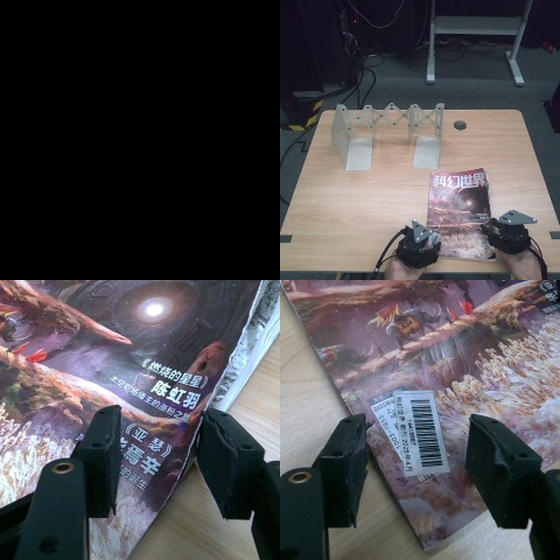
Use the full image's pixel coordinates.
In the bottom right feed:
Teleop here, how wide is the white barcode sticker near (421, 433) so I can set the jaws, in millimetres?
Best guess: 16 millimetres.
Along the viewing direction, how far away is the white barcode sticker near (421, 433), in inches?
Its depth is about 4 inches.
